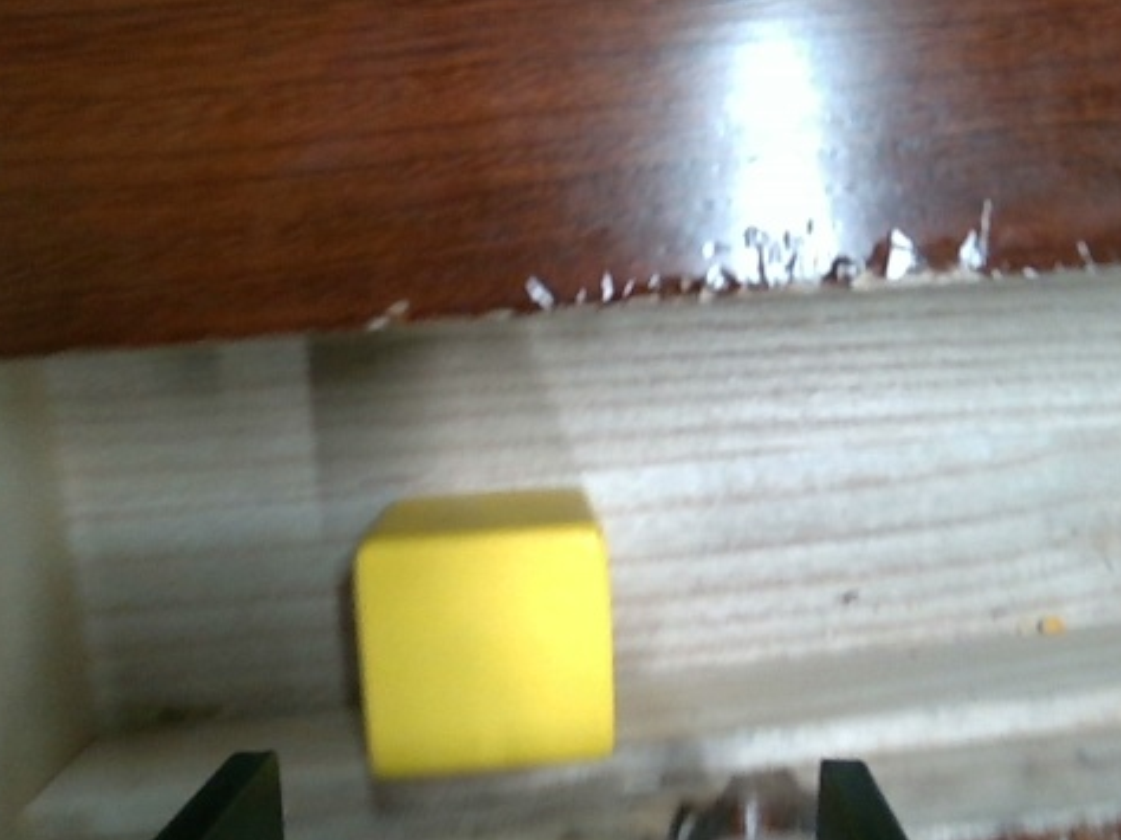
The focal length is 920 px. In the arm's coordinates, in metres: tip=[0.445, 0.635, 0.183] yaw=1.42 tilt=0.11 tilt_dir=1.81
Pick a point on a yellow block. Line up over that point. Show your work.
Yellow block: at (483, 604)
Where the gripper would land: (551, 720)
Gap right in the picture ≈ -0.013 m
Gap up in the picture ≈ 0.025 m
Picture right, in the arm's axes = (cos(yaw), sin(yaw)) = (cos(1.42), sin(1.42)) = (0.150, 0.989)
Picture up, in the arm's axes = (-sin(yaw), cos(yaw)) = (-0.989, 0.150)
Move = gap right × picture right + gap up × picture up = -0.013 × (0.150, 0.989) + 0.025 × (-0.989, 0.150) = (-0.027, -0.009) m
Target = tip + move = (0.445, 0.635) + (-0.027, -0.009) = (0.418, 0.626) m
Length of the move = √((-0.027)² + (-0.009)²) = 0.028 m
Already lined up (within 0.02 m)? 0.028 ≥ 0.02, so no
